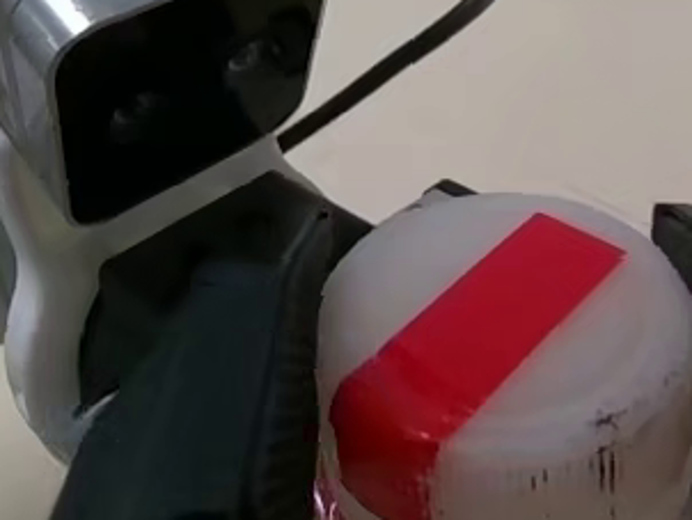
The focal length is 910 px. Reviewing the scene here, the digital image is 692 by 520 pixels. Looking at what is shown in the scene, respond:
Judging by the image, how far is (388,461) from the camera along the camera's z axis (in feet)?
0.281

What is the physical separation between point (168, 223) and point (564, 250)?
9.2 centimetres

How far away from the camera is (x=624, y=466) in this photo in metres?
0.082

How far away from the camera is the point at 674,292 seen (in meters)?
0.090

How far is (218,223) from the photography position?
6.65 inches

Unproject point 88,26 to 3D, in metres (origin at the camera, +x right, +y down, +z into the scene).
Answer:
(-0.032, -0.029, 0.111)

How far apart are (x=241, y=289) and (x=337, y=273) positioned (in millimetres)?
19

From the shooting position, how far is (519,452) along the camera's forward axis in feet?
0.264

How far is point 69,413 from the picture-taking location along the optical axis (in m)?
0.175

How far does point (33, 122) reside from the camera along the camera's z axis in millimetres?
126

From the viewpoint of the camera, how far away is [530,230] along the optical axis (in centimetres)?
9.8

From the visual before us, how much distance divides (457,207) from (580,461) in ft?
0.113

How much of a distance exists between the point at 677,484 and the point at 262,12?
0.084 meters

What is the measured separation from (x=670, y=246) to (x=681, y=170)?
0.337 meters

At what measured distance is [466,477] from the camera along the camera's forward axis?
8.2cm

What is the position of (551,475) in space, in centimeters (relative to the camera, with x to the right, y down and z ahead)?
(1.8, 1.9, 8.1)

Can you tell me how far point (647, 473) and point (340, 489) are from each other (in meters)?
0.030

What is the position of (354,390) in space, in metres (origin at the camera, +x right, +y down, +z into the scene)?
(0.001, 0.012, 0.089)
